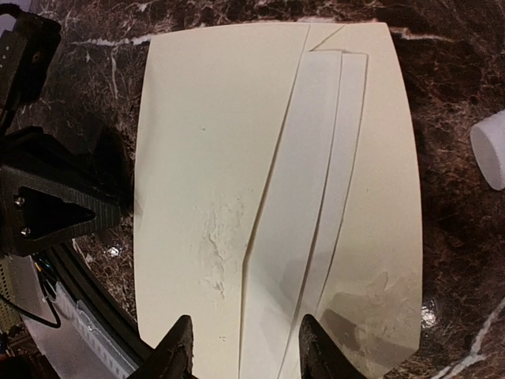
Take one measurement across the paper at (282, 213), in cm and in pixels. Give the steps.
True span: about 2.4 cm
Edges: (261, 208), (315, 221)
Apparent span = sqrt((315 - 261)^2 + (221 - 208)^2) = 56 px
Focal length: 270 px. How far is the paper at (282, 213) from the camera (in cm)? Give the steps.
Depth = focal length * true span / apparent span = 270 * 2.4 / 56 = 11.6 cm
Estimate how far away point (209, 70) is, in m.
0.12
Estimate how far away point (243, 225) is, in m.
0.12
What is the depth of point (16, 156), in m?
0.11
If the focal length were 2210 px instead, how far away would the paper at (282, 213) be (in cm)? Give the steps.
Depth = focal length * true span / apparent span = 2210 * 2.4 / 56 = 94.7 cm
